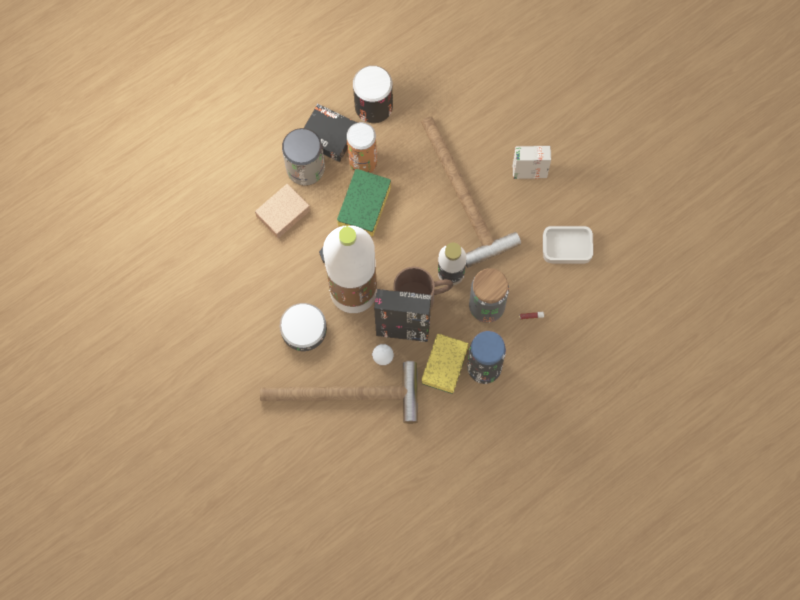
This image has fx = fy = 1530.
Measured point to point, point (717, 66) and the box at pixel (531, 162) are 45 cm apart.
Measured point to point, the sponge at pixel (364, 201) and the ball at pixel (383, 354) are 30 cm apart.
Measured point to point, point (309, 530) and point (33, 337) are 63 cm apart.
